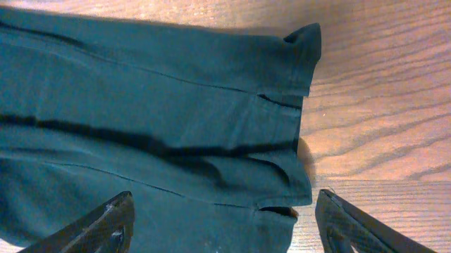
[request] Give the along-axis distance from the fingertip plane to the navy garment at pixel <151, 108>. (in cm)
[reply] around 15.4 cm
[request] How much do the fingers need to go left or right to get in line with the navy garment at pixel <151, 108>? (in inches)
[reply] 3.0 in to the left
